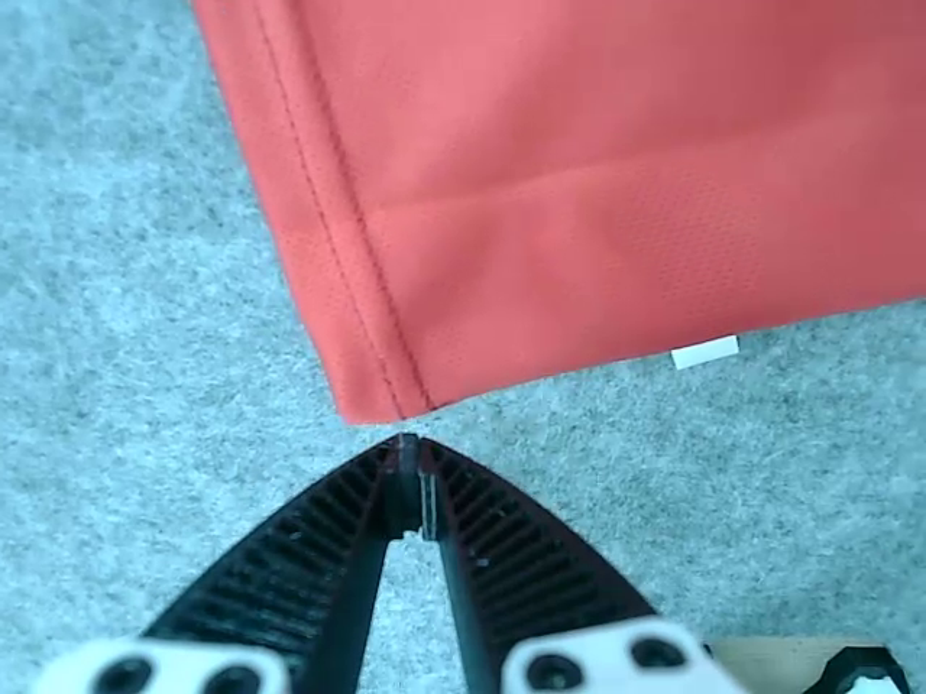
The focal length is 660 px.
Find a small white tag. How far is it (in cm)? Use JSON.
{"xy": [705, 352], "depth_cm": 15.0}
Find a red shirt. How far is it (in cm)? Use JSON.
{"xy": [579, 190], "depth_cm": 13.2}
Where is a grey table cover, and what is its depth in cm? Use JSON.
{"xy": [132, 363], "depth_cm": 14.9}
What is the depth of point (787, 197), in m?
0.133
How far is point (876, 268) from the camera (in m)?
0.140
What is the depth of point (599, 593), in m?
0.085
